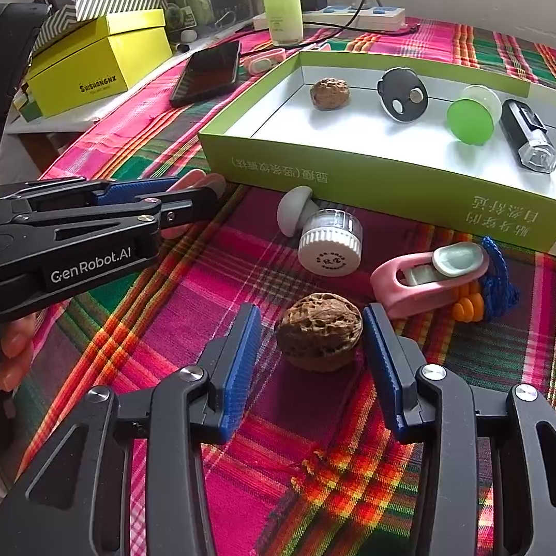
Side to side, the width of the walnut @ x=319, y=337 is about 3 centimetres.
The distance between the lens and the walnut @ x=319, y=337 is 10 centimetres.
